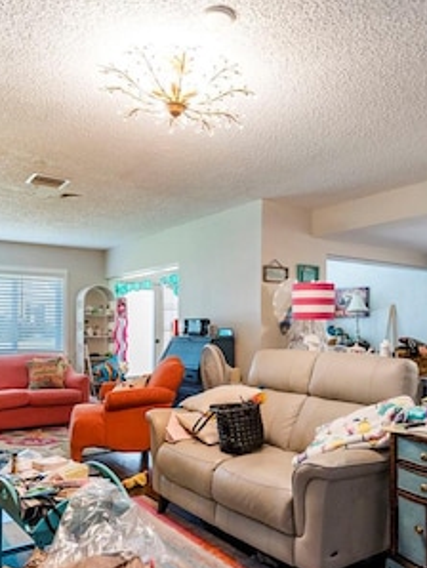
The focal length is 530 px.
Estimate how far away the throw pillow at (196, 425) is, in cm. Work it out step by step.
Edge pixels: (167, 431), (218, 434)
Real size ~ 30.9 cm
Size in pixels = sqrt((218 - 167)**2 + (434 - 431)**2) = 51 px
Depth = focal length * real size / size in pixels = 530 * 30.9 / 51 = 321.1 cm
